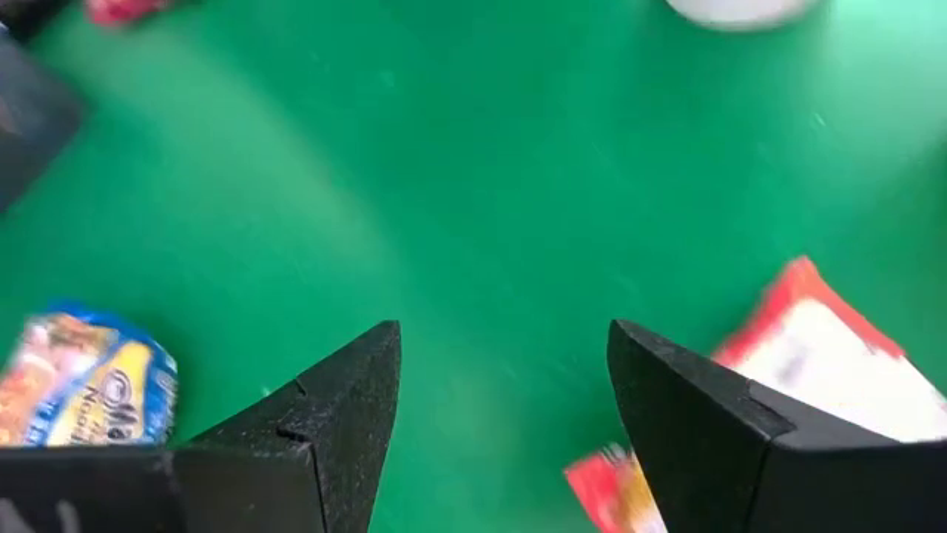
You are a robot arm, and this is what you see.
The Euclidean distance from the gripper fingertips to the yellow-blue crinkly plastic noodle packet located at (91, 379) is 27.5 cm.
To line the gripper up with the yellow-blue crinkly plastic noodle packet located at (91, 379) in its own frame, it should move 22.1 cm to the left and 9.7 cm down.
